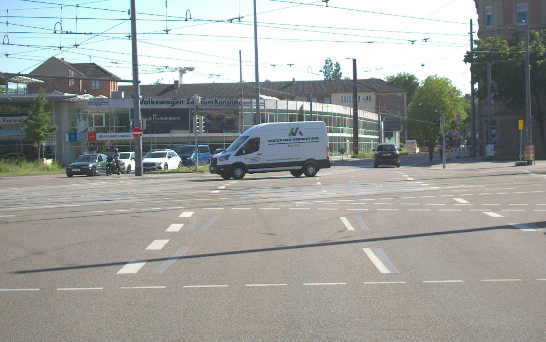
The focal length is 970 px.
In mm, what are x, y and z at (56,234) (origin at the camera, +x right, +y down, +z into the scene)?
(-3874, 1193, 17560)

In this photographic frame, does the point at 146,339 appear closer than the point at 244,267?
Yes

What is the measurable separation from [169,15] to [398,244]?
1528 cm

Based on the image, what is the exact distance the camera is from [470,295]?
34.9 ft

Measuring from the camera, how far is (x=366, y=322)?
344 inches

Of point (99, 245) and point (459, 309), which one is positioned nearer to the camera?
point (459, 309)

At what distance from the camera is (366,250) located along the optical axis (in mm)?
14971

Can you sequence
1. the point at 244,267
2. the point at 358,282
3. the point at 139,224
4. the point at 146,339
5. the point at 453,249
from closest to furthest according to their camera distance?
1. the point at 146,339
2. the point at 358,282
3. the point at 244,267
4. the point at 453,249
5. the point at 139,224

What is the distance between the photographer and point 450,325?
858cm

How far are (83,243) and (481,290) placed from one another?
24.8ft

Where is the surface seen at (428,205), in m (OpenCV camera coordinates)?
(3.93, 0.95, 24.41)

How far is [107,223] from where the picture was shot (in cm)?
1941

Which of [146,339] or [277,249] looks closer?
[146,339]

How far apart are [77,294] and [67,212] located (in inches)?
496

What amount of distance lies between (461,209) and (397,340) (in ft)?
51.2

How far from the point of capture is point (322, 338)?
8.08 m

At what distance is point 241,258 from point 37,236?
16.2 feet

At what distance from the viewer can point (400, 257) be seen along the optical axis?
1417 centimetres

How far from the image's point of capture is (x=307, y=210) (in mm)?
22893

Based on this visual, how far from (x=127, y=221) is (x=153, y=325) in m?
11.5

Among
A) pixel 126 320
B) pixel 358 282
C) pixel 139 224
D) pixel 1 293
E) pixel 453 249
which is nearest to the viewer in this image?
pixel 126 320

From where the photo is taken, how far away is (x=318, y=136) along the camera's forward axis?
48.0 metres

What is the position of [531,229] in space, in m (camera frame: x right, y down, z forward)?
(4.94, 1.16, 18.53)
